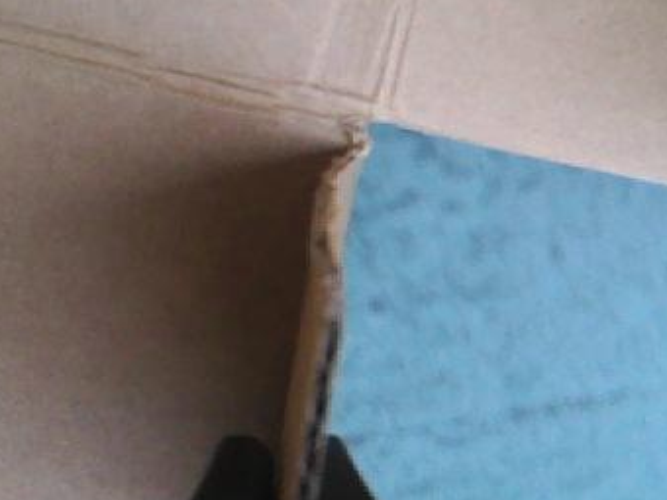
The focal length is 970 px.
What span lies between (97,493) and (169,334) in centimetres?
3.2

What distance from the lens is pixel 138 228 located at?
15.5 centimetres

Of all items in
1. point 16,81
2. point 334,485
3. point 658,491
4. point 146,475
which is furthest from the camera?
point 658,491

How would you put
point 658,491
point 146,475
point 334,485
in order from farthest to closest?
point 658,491
point 146,475
point 334,485

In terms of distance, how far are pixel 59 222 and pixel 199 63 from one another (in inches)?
1.32

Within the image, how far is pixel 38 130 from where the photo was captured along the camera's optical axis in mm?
148

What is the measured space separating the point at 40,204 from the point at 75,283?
0.047 feet

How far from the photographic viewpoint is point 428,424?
7.40 inches

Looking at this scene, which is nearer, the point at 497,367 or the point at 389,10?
the point at 389,10

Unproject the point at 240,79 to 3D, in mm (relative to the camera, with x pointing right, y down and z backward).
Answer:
(-15, -27, -152)

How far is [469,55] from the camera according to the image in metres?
0.162

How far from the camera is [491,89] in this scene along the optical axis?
0.165 metres

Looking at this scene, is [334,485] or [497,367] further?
[497,367]

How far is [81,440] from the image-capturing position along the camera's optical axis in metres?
0.166

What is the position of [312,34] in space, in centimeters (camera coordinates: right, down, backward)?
(-0.3, -3.5, -15.6)

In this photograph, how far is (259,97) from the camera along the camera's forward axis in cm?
15.4

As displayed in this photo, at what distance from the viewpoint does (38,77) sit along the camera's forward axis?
0.146m

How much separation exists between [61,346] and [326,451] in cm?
6.3

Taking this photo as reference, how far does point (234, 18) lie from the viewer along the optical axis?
0.152m

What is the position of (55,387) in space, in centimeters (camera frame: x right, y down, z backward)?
(-4.7, 2.3, -16.2)

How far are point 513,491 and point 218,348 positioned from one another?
0.073 metres

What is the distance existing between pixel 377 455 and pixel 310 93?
73mm
